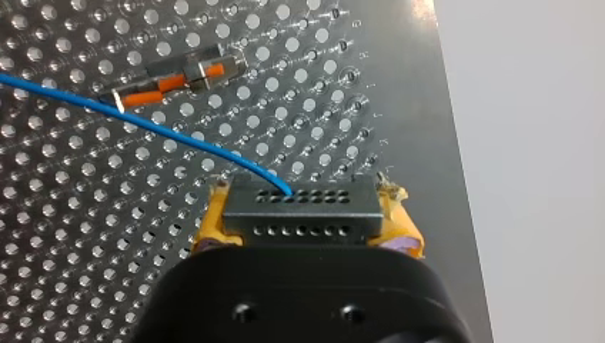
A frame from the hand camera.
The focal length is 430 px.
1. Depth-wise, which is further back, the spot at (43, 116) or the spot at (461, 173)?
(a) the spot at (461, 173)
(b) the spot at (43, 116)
a
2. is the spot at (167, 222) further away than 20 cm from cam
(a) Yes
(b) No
a
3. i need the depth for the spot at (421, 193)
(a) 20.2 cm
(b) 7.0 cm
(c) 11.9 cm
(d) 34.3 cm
d
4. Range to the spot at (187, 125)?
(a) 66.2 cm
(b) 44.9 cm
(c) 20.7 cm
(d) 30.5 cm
d
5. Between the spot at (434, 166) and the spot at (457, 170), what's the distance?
1.9 cm
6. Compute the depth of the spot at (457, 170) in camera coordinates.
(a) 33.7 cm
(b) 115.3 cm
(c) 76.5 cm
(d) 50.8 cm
a
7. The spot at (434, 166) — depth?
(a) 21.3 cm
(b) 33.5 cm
b
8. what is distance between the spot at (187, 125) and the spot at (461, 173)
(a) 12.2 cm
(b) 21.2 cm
b
